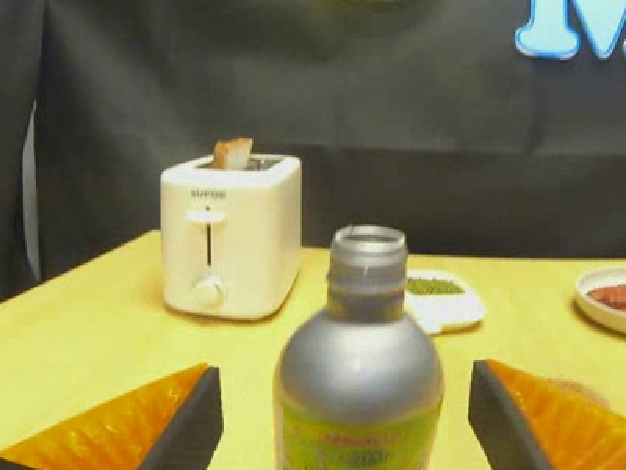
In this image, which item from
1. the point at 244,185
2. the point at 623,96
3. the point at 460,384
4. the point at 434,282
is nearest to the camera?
the point at 460,384

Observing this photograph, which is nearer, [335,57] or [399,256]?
[399,256]

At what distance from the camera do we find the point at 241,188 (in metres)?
0.443

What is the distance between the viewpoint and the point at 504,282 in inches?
24.42

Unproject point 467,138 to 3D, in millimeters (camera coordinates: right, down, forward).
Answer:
(238, -167, 754)

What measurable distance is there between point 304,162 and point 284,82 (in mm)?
147

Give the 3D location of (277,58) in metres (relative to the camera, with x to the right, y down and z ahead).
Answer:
(-0.059, -0.313, 0.758)

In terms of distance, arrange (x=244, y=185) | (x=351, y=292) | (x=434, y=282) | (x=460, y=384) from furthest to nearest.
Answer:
(x=434, y=282), (x=244, y=185), (x=460, y=384), (x=351, y=292)

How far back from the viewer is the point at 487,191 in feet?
2.528

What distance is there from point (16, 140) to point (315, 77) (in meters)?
0.543

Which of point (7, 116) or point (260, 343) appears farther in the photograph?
point (7, 116)

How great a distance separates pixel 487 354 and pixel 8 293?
31.47 inches

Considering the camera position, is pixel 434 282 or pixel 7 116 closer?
pixel 434 282

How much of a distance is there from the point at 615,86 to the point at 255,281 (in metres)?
0.683

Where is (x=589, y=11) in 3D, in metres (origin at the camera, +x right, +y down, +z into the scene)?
(0.459, -0.413, 0.685)

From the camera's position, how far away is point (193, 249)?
1.496 feet

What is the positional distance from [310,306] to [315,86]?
413 mm

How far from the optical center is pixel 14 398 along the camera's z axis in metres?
0.309

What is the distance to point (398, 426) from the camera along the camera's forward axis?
0.150m

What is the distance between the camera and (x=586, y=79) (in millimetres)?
713

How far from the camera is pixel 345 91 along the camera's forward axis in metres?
0.755

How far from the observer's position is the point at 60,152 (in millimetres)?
834

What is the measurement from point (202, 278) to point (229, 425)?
0.183 meters
